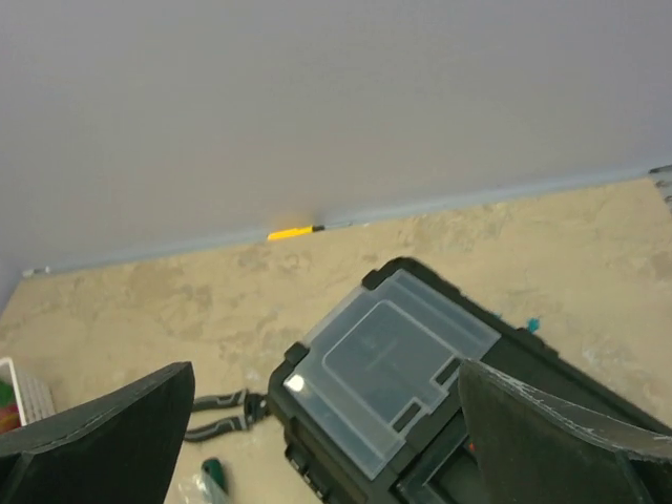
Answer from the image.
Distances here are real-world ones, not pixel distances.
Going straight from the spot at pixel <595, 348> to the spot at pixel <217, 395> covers 47 cm.
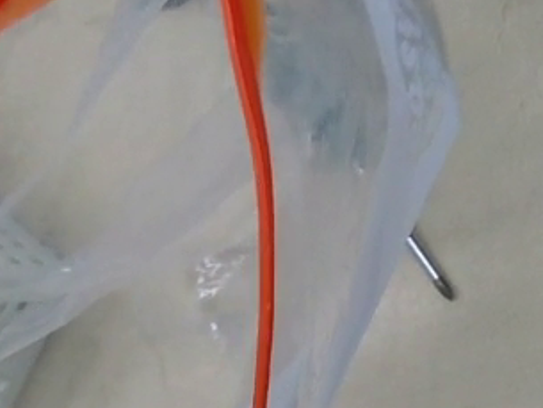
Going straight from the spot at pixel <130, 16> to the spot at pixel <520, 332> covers 25 cm.
